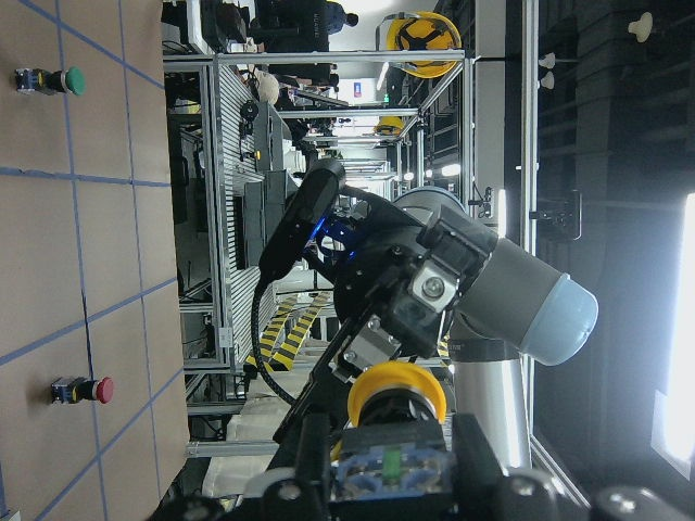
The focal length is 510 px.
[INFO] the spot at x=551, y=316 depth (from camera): 40.8 cm
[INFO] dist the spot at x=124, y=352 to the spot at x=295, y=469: 97.9 cm
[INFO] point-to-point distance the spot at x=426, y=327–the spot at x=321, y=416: 11.4 cm
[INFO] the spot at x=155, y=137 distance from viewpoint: 118.3 cm
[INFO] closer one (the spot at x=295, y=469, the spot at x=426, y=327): The spot at x=295, y=469
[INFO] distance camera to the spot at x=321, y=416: 15.2 cm
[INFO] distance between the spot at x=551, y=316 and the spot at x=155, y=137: 104.8 cm
